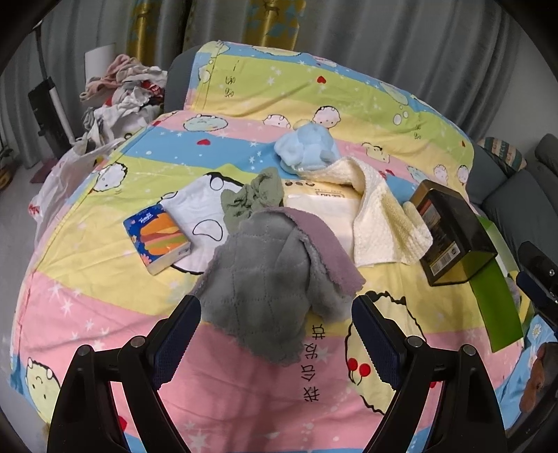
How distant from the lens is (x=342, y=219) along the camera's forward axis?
217mm

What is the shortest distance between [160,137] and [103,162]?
0.396 ft

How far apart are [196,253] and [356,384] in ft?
0.677

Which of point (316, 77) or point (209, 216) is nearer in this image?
point (209, 216)

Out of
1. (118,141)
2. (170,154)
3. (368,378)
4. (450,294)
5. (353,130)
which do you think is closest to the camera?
(368,378)

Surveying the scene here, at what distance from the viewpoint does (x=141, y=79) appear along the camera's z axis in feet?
1.200

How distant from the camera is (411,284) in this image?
0.796 feet

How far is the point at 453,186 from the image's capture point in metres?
0.534

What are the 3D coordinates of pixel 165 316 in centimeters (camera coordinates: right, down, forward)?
(-10.0, 7.0, 16.5)

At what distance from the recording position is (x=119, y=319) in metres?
0.147

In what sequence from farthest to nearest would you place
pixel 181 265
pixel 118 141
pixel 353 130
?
pixel 353 130
pixel 118 141
pixel 181 265

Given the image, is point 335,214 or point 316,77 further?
point 316,77

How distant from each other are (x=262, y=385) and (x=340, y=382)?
0.225 feet

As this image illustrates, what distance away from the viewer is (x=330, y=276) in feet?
0.549

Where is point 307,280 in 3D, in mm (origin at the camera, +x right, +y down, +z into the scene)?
(28, 38, 190)

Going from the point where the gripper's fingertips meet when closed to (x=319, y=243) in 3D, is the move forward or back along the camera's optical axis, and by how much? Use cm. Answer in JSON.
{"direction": "forward", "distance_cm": 4.5}

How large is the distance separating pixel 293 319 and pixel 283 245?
0.223ft

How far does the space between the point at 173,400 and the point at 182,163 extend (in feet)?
1.025

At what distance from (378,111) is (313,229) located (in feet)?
1.674

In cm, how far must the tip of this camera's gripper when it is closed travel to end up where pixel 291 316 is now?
6.8

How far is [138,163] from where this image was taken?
278mm

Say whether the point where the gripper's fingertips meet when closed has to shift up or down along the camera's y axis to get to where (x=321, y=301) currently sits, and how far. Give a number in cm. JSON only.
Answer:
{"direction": "down", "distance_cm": 2.1}

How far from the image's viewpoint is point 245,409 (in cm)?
12.8

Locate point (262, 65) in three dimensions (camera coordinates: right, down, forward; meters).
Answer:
(-0.035, -0.434, 0.410)

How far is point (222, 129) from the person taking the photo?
0.394 meters

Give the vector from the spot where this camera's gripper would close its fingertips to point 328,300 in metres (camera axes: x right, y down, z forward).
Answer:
(0.045, 0.020, 0.048)

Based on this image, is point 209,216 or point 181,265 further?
point 209,216
